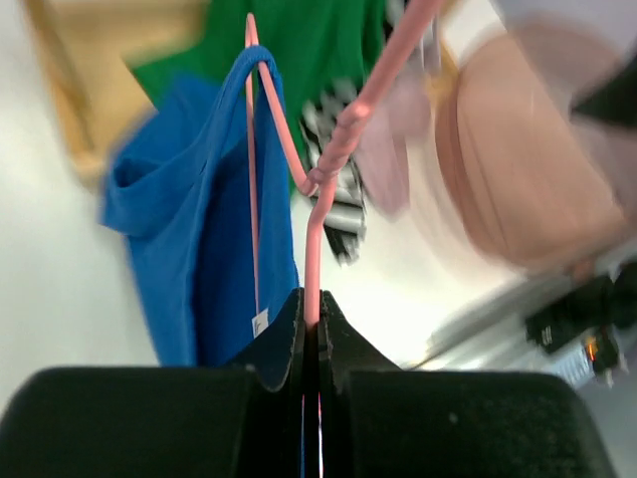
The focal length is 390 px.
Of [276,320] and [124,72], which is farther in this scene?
[124,72]

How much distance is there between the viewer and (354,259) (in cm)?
52.7

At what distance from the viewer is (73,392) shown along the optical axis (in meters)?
0.03

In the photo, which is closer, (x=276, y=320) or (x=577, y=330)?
(x=276, y=320)

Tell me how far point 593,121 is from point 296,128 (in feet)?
0.97

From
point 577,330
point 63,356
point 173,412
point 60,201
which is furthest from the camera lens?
point 577,330

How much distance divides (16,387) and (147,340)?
4.92 inches

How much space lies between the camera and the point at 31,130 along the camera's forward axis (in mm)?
459

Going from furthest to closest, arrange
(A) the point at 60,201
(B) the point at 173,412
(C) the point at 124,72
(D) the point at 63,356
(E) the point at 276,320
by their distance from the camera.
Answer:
(C) the point at 124,72 → (A) the point at 60,201 → (D) the point at 63,356 → (E) the point at 276,320 → (B) the point at 173,412

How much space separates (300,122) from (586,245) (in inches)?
16.82

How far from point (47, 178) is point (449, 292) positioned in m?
0.53

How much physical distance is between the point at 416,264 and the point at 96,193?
0.42 meters

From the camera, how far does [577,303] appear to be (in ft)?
1.88

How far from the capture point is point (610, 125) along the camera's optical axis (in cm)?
30.8

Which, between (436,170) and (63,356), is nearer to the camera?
(63,356)

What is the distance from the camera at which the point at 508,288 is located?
23.06 inches

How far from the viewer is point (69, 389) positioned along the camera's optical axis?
0.03 meters

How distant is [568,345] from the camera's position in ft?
1.89

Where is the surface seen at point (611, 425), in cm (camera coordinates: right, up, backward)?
(42.8, -27.2, -56.2)

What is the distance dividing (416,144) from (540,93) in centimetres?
22.7

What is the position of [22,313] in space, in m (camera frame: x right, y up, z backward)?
(-0.309, -0.078, -0.404)

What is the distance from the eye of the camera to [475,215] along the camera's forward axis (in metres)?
0.49

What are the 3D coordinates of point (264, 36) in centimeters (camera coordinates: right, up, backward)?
(-6.0, 22.7, -43.9)
